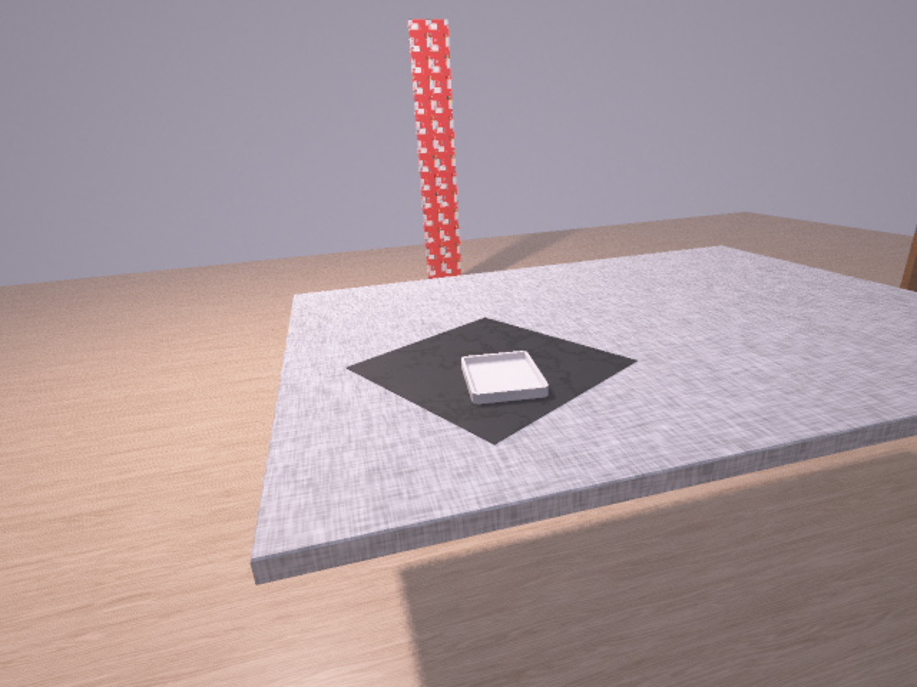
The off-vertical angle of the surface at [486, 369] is 90°.
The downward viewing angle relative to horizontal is 21°.
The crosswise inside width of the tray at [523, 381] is 9.0 centimeters.
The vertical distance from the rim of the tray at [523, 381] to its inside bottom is 1.0 centimeters.
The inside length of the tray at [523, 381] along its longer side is 11.5 centimeters.
